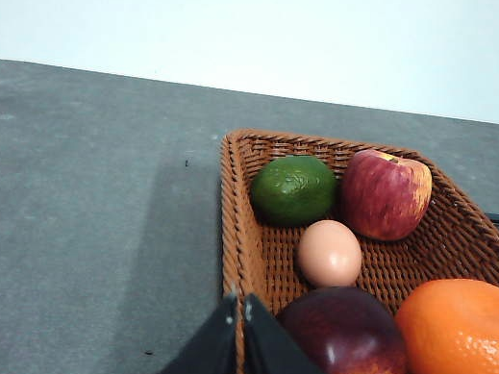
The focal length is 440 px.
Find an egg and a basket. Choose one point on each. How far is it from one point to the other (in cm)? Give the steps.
Egg: pixel (329, 253), depth ≈ 28.7 cm
Basket: pixel (241, 212), depth ≈ 27.9 cm
Gap across the image ≈ 6.4 cm
Depth gap = 28.7 - 27.9 = 0.8 cm
Straight-line distance = √(gap across the image² + depth gap²) = √(6.4² + 0.8²) = 6.4 cm
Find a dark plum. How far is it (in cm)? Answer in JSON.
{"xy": [351, 342], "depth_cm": 19.6}
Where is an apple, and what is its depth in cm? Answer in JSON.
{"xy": [386, 194], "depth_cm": 33.6}
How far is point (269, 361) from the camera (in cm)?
8.8
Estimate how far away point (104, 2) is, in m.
0.642
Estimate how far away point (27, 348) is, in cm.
24.5
